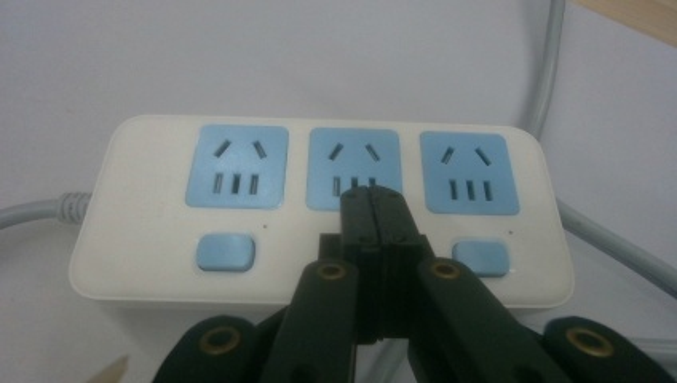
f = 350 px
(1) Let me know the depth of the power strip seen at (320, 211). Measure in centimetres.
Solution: 11.9
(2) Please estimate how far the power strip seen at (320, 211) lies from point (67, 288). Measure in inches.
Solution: 4.1
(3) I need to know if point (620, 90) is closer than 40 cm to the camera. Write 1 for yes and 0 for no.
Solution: 1
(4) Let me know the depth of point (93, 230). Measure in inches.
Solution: 4.5
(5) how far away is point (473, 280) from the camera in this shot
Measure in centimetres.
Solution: 6.8
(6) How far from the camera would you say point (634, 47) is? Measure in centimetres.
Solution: 19.9
